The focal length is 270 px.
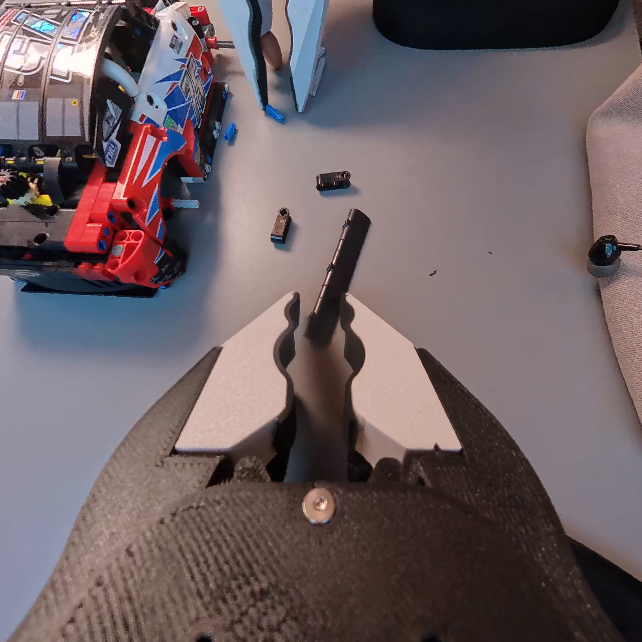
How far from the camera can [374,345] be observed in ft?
0.316

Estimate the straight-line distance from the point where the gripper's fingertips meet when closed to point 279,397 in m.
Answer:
0.085

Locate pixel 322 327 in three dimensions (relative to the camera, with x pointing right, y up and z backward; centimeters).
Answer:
(0.1, -0.4, -15.8)

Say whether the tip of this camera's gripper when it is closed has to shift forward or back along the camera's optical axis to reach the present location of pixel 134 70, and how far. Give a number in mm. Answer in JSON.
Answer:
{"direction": "forward", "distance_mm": 35}

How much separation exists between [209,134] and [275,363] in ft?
0.647

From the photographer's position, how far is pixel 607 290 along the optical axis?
149 mm

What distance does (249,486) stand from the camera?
0.053 metres

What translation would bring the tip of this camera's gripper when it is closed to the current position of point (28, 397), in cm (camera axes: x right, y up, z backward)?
(-16.8, -5.8, -0.2)

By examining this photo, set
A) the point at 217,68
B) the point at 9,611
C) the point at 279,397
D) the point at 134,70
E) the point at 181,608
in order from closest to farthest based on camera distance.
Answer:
the point at 181,608
the point at 279,397
the point at 9,611
the point at 134,70
the point at 217,68

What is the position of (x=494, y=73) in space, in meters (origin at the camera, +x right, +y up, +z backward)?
(0.133, 0.191, -0.208)

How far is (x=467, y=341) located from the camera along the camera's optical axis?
0.151 metres

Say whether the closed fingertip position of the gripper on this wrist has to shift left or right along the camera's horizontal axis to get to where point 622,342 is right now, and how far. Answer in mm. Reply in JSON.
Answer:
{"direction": "right", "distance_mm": 158}

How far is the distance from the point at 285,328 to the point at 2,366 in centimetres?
18.7

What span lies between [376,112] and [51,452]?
0.988 ft

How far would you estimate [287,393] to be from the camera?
0.078 meters

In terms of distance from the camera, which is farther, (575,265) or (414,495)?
(575,265)

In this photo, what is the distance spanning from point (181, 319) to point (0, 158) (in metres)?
0.113

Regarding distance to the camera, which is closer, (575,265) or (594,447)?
(594,447)

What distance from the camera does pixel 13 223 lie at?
0.433ft

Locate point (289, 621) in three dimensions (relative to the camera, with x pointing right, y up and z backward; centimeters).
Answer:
(-0.4, -4.2, -3.8)

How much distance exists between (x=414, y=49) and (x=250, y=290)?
0.793 feet

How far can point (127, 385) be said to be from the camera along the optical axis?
15.4 centimetres

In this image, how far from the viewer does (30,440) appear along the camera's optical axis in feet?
0.484

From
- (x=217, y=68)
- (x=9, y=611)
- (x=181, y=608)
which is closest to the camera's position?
(x=181, y=608)

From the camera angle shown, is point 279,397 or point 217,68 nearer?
point 279,397

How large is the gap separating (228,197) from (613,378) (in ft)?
0.827

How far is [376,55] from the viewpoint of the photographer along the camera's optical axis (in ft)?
0.725
